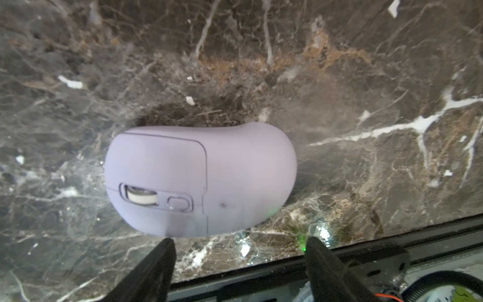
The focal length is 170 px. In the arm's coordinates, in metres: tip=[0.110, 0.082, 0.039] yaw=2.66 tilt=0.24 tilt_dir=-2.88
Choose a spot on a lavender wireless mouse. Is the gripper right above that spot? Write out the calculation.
Lavender wireless mouse: pixel (193, 181)
Going straight down, the gripper lands at: (233, 208)
Offset right in the picture ≈ -0.023 m
Offset up in the picture ≈ 0.041 m
Picture right, in the arm's axes = (cos(yaw), sin(yaw)) = (cos(2.66), sin(2.66)) = (-0.886, 0.463)
Picture up, in the arm's axes = (-sin(yaw), cos(yaw)) = (-0.463, -0.886)
Move = offset right × picture right + offset up × picture up = -0.023 × (-0.886, 0.463) + 0.041 × (-0.463, -0.886) = (0.001, -0.047) m
Goal = tip + move = (0.110, 0.082) + (0.001, -0.047) = (0.111, 0.035) m
Length of the move = √(0.001² + (-0.047)²) = 0.047 m
Lined up (within 0.02 m)? 0.047 ≥ 0.02, so no
